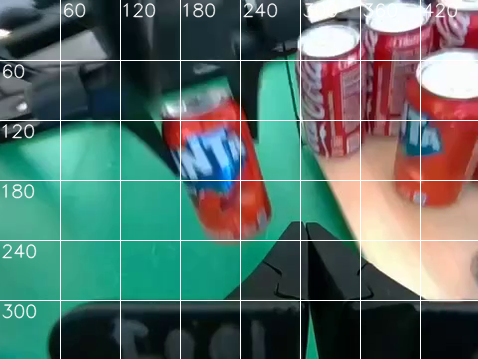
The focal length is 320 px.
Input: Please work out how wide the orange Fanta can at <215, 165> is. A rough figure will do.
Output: 59 mm
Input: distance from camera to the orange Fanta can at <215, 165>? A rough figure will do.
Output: 233 mm
